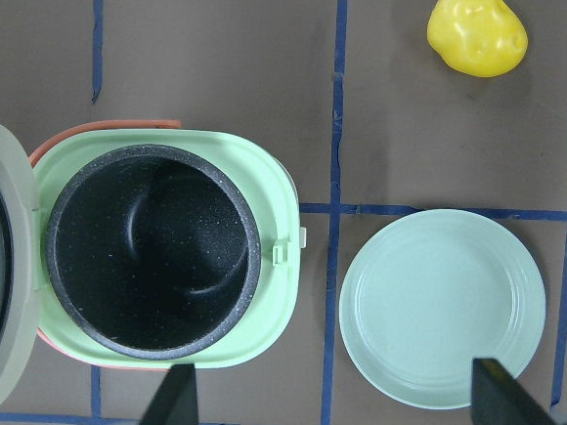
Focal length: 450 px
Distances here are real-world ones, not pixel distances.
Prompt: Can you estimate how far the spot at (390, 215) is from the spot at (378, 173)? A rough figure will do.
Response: roughly 45 millimetres

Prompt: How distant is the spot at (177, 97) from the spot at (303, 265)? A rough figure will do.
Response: roughly 215 millimetres

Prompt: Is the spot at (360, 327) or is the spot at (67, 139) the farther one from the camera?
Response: the spot at (360, 327)

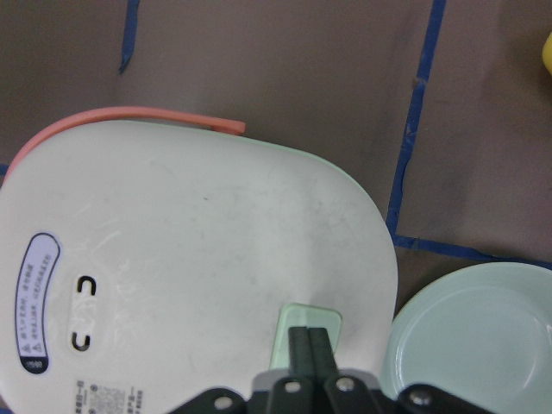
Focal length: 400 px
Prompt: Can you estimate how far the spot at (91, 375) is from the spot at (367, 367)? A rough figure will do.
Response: roughly 120 millimetres

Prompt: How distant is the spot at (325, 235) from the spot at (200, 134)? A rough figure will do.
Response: roughly 71 millimetres

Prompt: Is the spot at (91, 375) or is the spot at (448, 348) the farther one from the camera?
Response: the spot at (448, 348)

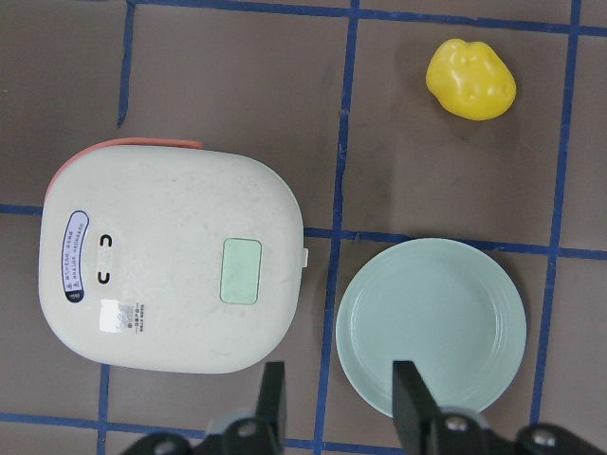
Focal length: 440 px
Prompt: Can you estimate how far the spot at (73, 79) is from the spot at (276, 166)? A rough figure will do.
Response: roughly 246 millimetres

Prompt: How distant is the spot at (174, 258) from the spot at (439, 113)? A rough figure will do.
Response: roughly 328 millimetres

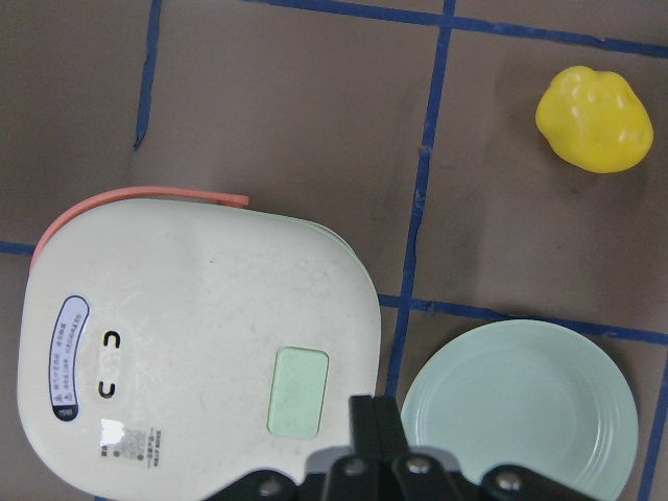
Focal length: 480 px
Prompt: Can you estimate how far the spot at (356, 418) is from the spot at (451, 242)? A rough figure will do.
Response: roughly 297 millimetres

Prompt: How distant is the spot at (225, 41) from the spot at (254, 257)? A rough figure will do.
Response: roughly 256 millimetres

